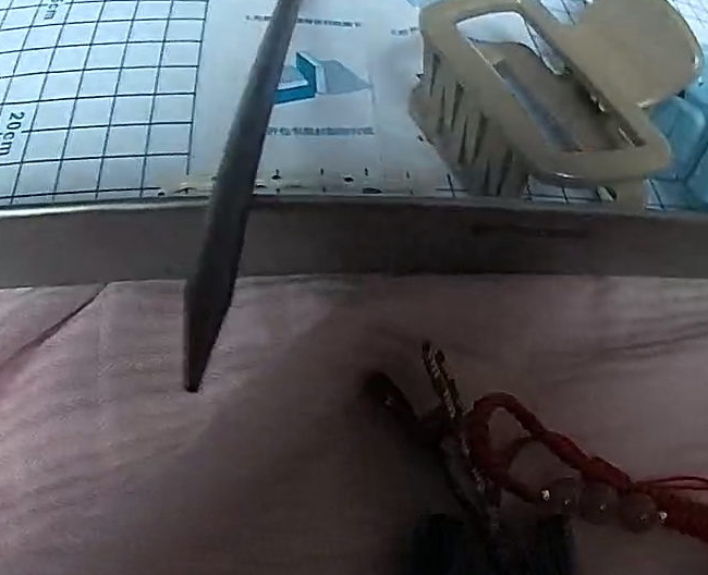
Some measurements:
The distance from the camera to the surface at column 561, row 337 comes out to 126 mm.
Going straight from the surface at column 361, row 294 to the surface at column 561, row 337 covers 40 mm.
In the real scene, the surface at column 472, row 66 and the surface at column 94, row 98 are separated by 87 mm, point to point.
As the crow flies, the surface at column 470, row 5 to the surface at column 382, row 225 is 66 mm.
